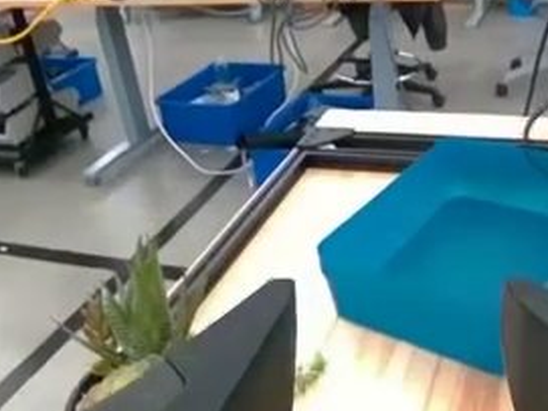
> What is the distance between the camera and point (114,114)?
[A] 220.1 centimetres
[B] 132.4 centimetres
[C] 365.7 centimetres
[C] 365.7 centimetres
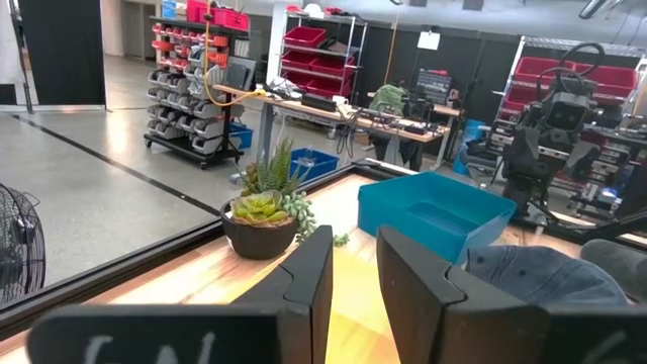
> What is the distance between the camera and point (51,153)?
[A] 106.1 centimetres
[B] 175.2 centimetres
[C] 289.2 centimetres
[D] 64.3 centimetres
[C] 289.2 centimetres
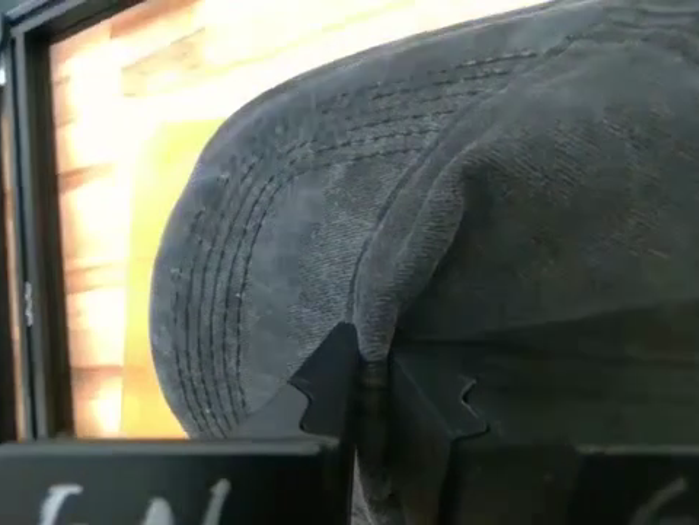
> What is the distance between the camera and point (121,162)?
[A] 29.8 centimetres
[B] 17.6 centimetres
[A] 29.8 centimetres
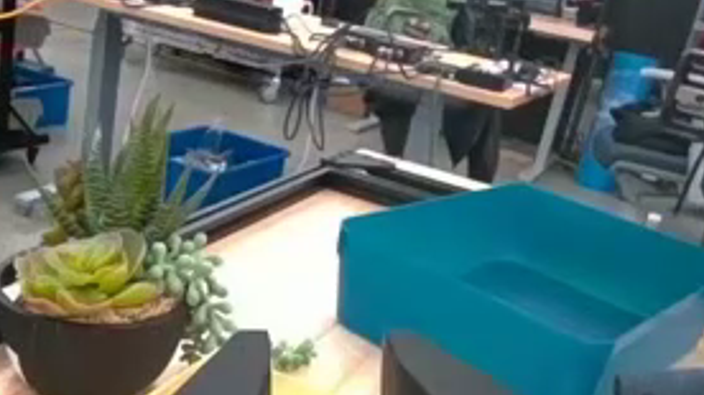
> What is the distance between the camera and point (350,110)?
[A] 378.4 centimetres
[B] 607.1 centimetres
[A] 378.4 centimetres
